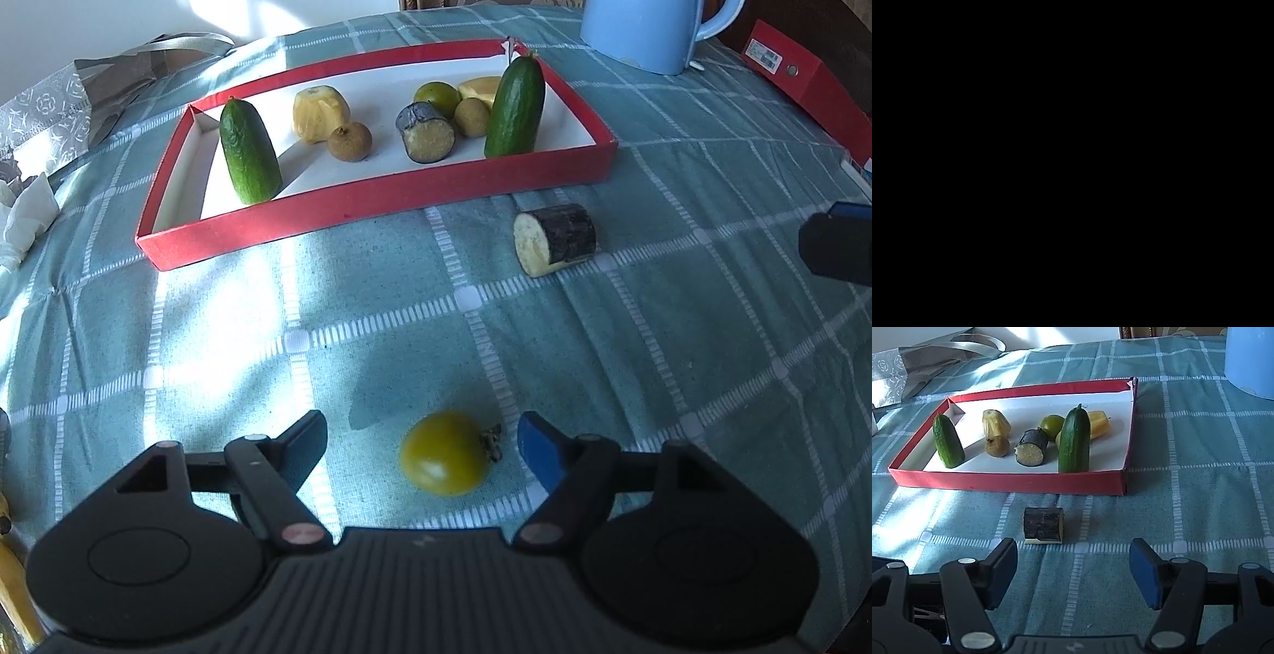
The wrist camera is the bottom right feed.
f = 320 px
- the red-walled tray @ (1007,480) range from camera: 34.9 cm
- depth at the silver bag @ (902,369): 57.2 cm
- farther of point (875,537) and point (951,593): Point (875,537)
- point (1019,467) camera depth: 39.0 cm
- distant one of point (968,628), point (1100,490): Point (1100,490)
